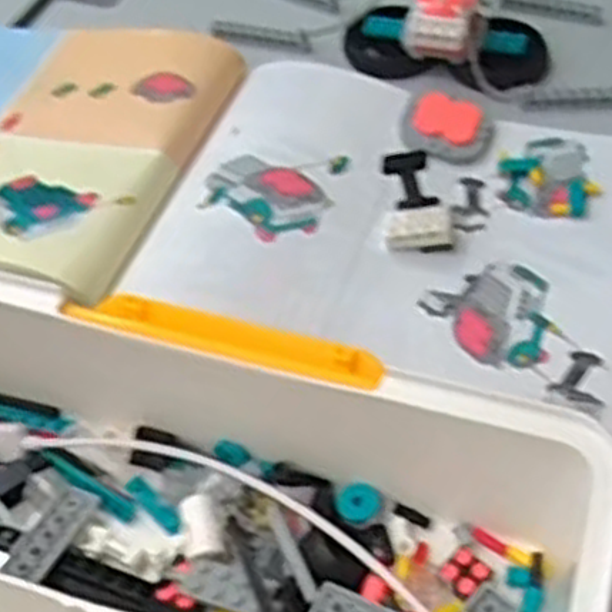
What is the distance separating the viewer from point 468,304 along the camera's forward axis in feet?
1.54

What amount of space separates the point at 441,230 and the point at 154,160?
15.4cm

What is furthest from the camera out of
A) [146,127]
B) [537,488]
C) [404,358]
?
[146,127]

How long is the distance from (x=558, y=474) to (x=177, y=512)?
14.6 cm

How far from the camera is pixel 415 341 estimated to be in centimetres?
46.1

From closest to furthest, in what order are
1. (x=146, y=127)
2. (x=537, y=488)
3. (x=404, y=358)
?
(x=537, y=488), (x=404, y=358), (x=146, y=127)

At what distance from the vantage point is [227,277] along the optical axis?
1.546ft

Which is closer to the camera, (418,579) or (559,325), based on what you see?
(418,579)

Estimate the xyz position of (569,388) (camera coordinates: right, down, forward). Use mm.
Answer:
(115, 36, 436)

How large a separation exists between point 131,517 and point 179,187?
0.619ft

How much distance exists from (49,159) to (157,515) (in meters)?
0.22

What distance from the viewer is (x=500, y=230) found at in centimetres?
50.1

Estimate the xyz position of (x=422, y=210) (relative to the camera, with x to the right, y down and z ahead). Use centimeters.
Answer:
(5.7, -4.7, 48.8)

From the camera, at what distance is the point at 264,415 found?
1.295 feet

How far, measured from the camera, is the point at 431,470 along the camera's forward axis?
381 millimetres

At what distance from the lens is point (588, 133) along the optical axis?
21.30 inches

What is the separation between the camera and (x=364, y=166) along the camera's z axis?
0.52 m

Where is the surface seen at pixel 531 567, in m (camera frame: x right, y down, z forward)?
(0.083, 0.096, 0.373)

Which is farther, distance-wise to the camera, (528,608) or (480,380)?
(480,380)

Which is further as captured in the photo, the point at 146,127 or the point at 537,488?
the point at 146,127

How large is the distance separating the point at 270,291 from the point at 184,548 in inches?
5.17

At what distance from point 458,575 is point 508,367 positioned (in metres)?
0.11

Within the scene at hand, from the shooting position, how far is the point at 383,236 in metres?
0.49
